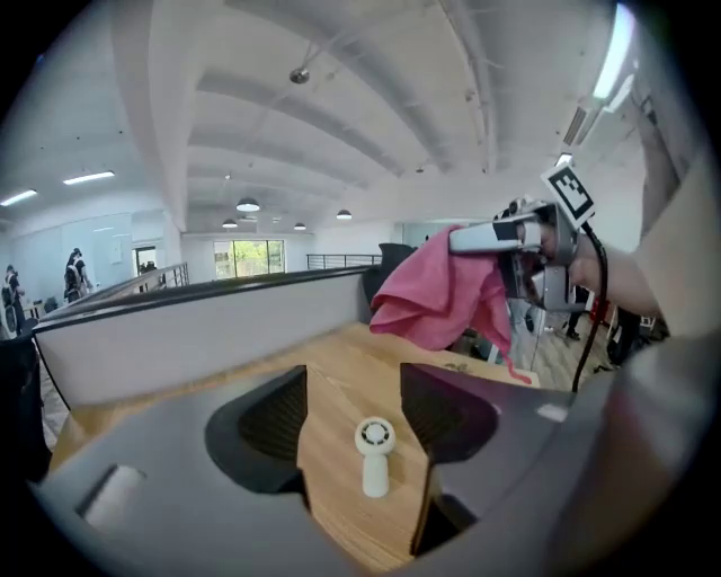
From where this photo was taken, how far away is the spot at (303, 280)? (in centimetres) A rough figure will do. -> About 66cm
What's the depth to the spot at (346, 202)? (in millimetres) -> About 6469mm
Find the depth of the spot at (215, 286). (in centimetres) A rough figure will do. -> About 45cm
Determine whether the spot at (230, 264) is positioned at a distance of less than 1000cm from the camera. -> Yep
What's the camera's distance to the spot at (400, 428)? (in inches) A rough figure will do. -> About 11in
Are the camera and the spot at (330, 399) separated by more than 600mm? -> Nope
